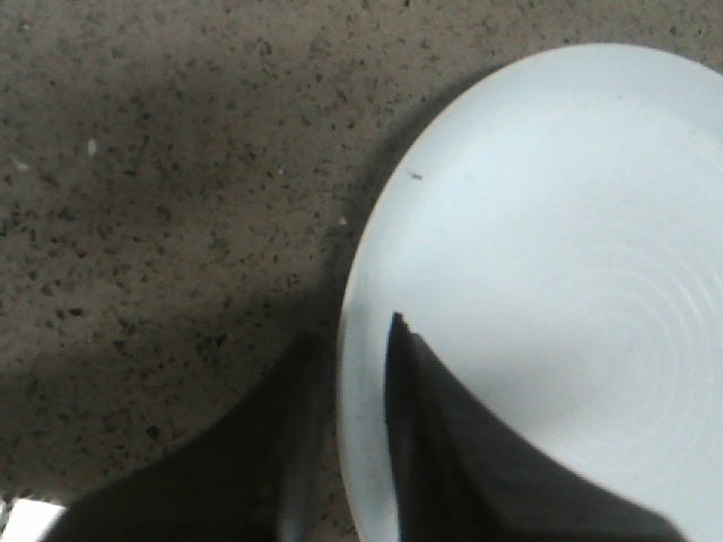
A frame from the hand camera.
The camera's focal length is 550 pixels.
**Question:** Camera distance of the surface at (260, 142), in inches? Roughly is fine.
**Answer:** Estimated at 6 in.

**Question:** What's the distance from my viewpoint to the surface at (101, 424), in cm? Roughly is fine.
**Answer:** Looks like 13 cm.

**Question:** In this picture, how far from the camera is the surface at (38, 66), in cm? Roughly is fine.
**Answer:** Close to 13 cm.

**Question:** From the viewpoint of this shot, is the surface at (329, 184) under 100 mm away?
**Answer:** no

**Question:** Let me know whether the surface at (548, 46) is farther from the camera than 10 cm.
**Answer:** yes

